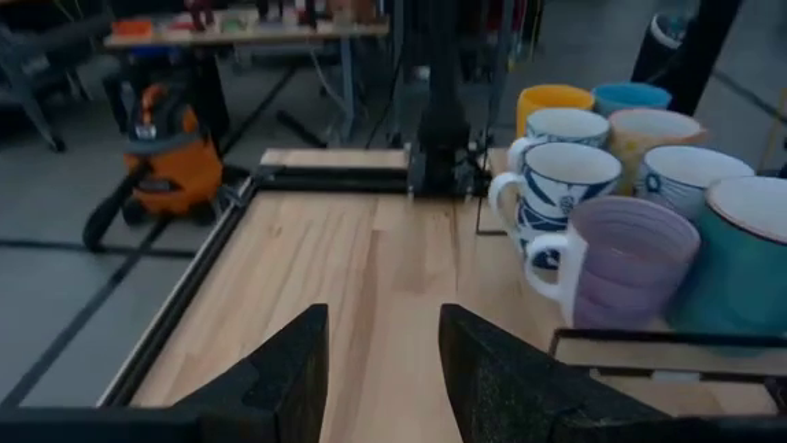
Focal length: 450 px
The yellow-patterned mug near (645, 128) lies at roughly 45.9 cm from the camera.
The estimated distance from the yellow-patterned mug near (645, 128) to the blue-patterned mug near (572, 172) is 13.6 cm.
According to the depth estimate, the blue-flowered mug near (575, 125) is 47.2 cm from the camera.
